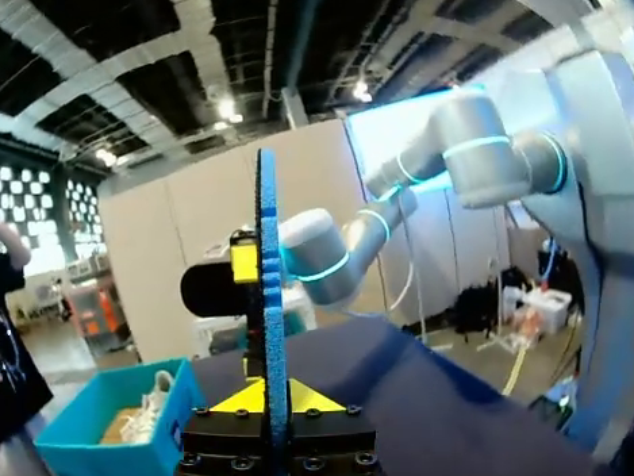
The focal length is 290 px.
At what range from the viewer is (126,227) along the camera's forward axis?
2.198m

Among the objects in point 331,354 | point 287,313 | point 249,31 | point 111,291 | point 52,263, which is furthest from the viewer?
point 52,263

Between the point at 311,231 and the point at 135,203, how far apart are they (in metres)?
2.365

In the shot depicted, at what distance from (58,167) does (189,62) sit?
500.5cm

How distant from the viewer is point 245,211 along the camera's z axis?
2249mm

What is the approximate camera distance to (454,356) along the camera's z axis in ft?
6.109

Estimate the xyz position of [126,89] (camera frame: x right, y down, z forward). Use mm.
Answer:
(-3597, -3124, 4202)

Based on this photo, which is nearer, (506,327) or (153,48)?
(506,327)

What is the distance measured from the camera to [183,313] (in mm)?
2323

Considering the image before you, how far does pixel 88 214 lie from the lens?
619.5 cm

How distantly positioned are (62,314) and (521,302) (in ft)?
27.596

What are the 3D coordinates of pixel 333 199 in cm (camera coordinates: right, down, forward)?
(13.0, -30.3, 223.5)

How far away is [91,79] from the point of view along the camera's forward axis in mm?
3385

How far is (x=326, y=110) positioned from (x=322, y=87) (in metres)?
0.769

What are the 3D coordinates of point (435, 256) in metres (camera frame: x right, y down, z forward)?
(1.061, 0.137, 2.388)

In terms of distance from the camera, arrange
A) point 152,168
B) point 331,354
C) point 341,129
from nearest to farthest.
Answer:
point 331,354 < point 341,129 < point 152,168

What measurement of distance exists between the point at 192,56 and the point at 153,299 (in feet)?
14.642

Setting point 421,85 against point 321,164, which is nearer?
point 321,164

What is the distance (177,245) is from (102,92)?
4.467 metres

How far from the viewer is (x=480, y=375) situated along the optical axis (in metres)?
1.542

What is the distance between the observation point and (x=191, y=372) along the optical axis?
2.075ft

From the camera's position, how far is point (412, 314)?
92.78 inches

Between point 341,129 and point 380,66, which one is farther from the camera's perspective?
point 380,66
